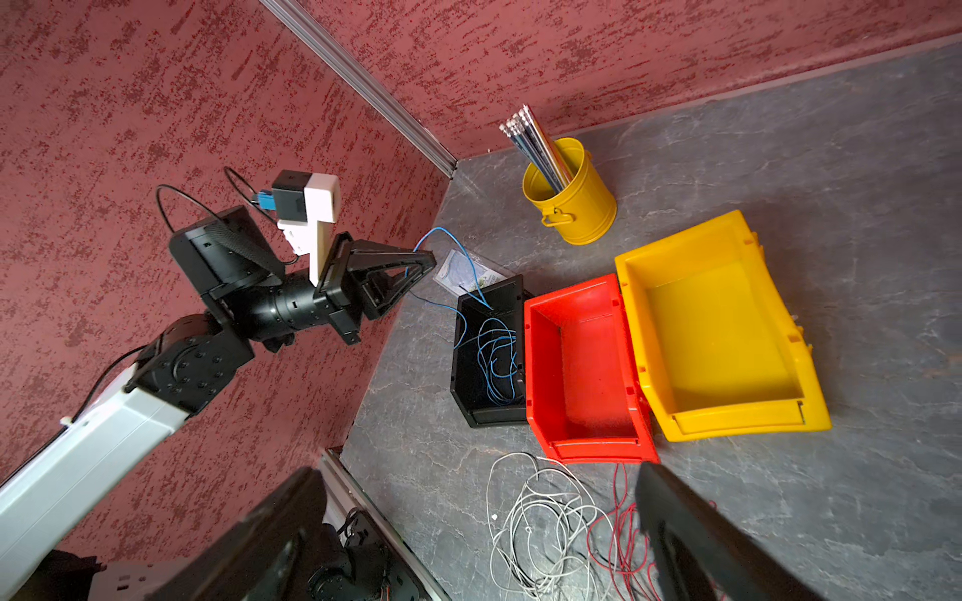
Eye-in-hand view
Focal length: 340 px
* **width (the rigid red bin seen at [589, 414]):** 12.1 cm
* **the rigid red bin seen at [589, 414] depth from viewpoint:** 41.6 cm
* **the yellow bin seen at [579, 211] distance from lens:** 45.7 cm
